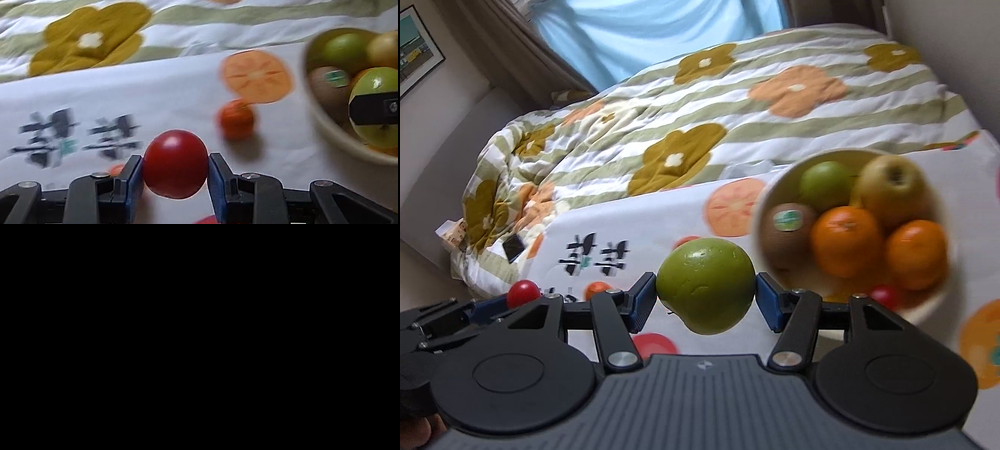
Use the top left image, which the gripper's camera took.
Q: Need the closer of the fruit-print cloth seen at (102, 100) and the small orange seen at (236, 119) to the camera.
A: the small orange
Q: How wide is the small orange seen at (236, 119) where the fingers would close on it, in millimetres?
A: 35 millimeters
